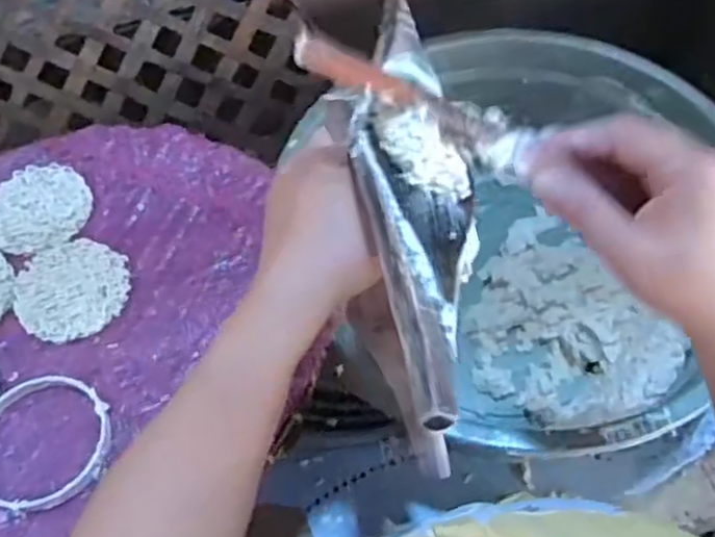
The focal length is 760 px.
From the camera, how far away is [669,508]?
646 mm

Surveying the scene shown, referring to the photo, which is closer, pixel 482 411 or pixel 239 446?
pixel 239 446

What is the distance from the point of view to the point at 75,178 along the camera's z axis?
611mm

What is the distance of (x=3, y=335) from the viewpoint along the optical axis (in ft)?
1.797

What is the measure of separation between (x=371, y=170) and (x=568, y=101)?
0.486 meters

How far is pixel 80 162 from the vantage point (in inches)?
24.37

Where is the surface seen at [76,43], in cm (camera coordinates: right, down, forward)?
(-27.3, -21.9, 74.2)

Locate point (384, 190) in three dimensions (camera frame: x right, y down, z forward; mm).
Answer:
(12, -34, 331)

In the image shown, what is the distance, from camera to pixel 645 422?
0.522m

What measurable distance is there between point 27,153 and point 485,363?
450 mm

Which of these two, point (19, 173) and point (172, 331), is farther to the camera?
point (19, 173)

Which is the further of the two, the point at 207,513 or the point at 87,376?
the point at 87,376

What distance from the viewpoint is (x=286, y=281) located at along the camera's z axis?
370mm

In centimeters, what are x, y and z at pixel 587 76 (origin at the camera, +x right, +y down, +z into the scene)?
(22.4, -18.7, 73.1)

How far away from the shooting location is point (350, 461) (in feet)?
2.272

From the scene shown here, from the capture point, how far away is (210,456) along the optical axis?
36.4 centimetres

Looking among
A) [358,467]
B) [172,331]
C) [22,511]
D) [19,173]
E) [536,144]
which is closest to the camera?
[536,144]

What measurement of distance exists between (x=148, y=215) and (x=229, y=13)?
0.277 m

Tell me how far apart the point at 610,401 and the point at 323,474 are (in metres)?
0.262

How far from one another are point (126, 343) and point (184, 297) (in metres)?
0.052

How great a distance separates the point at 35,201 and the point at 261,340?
12.54 inches

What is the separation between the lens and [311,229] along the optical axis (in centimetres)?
36.9

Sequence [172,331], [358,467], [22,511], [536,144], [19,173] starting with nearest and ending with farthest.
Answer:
[536,144] → [22,511] → [172,331] → [19,173] → [358,467]
